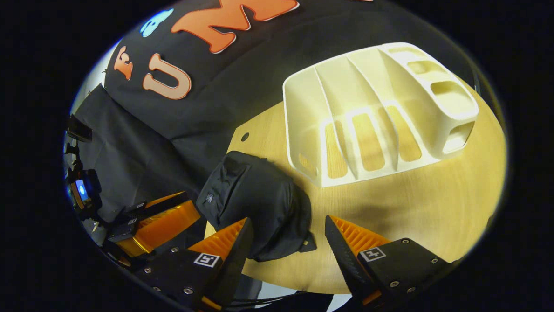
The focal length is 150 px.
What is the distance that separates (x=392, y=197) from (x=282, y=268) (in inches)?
11.49

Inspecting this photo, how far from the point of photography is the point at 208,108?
2.251 ft

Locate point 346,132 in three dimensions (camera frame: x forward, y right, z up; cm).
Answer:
(34.1, 17.3, 6.7)

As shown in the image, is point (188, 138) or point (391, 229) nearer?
point (391, 229)

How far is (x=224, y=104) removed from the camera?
0.659 metres

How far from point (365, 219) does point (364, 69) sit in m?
0.353

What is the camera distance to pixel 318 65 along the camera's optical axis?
0.857ft

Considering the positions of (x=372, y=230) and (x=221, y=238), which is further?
(x=372, y=230)

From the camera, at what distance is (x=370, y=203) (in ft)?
0.727

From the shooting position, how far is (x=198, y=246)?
0.084 metres

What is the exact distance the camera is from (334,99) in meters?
0.335

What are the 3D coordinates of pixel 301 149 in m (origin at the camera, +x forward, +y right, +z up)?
(0.285, 0.047, 0.015)

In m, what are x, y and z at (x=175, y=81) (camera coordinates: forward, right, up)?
(0.481, -0.464, 0.386)

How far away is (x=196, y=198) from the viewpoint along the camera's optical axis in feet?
3.129

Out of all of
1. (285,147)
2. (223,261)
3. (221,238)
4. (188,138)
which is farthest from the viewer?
(188,138)

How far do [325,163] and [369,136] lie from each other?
0.129 meters

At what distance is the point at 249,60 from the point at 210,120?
47.7 centimetres

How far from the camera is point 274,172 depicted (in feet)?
1.175

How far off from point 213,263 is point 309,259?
0.857 feet

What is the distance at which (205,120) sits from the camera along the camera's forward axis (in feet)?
2.538

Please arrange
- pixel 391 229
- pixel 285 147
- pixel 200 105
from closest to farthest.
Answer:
pixel 391 229 < pixel 285 147 < pixel 200 105

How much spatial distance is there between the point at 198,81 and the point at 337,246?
72.7cm

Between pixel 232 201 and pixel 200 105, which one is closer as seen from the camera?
pixel 232 201
